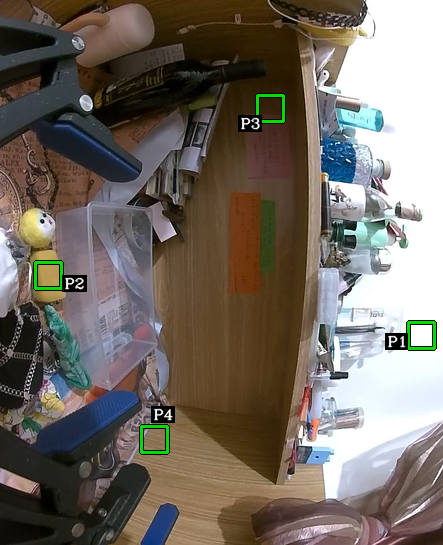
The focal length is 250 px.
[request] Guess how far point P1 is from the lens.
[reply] 46.6 centimetres
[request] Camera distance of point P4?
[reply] 45.9 centimetres
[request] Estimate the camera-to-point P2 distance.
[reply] 25.0 centimetres
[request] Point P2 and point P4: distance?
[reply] 43.2 centimetres
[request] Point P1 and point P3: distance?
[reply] 63.3 centimetres
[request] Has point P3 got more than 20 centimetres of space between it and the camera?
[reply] yes
